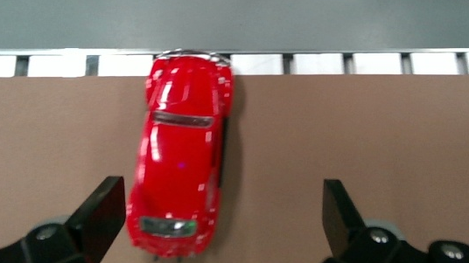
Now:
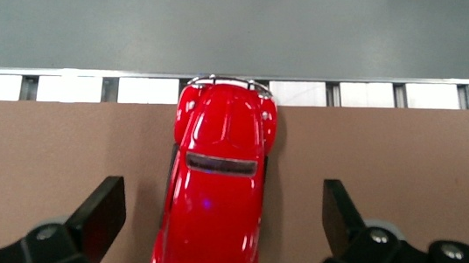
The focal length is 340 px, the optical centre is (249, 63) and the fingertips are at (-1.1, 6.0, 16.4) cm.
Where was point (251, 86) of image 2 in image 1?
[213, 58]
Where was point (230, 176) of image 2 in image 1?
[189, 128]
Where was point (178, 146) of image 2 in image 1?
[147, 107]
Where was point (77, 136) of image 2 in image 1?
[65, 105]
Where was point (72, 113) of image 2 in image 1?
[59, 85]
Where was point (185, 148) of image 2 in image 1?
[152, 107]
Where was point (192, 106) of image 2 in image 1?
[159, 74]
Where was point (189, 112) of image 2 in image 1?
[157, 79]
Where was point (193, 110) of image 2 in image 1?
[160, 77]
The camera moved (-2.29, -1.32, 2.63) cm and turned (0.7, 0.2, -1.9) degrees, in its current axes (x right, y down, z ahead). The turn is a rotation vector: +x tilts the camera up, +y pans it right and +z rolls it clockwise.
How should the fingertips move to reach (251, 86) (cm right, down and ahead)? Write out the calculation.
In image 1: (213, 58)
Lens distortion: small
With the camera's turn undone = (213, 58) rotated by (-0.7, -0.2, 1.9) degrees = (212, 61)
Parallax in x = 212 − 251 = -39 px
Pixels from centre = 212 − 249 = -37 px
Depth = (focal length × move right − pixels from centre × move ahead) / parallax = (340 × (-2.29) − (-37) × 2.63) / (-39) = (-778.6 − (-97.31)) / (-39) = -681.29 / (-39) = 17.5 cm
Right of the camera = (x − centre x) × depth / focal length = (251 − 249) × 17.5 / 340 = 0.1 cm
Down from the camera = (y − centre y) × depth / focal length = (86 − 63) × 17.5 / 340 = 1.2 cm
Offset = (right, down, depth) − fingertips = (0.1, 1.2, 17.5) − (-1.1, 6.0, 16.4) = (1.2, -4.8, 1.1) cm
If I closed now, would that point be between the fingertips? no
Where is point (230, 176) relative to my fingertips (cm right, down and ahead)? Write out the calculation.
In image 1: (189, 128)
Lens distortion: small
With the camera's turn undone = (189, 128) rotated by (-0.7, -0.2, 1.9) degrees = (185, 130)
Parallax in y = 130 − 176 = -46 px
Pixels from centre = 130 − 63 = 67 px
Depth = (focal length × move down − pixels from centre × move ahead) / parallax = (340 × (-1.32) − 67 × 2.63) / (-46) = (-448.8 − 176.21) / (-46) = -625.01 / (-46) = 13.6 cm
Right of the camera = (x − centre x) × depth / focal length = (230 − 249) × 13.6 / 340 = -0.8 cm
Down from the camera = (y − centre y) × depth / focal length = (176 − 63) × 13.6 / 340 = 4.5 cm
Offset = (right, down, depth) − fingertips = (-0.8, 4.5, 13.6) − (-1.1, 6.0, 16.4) = (0.3, -1.5, -2.8) cm
If I closed now, would that point be between the fingertips? maybe
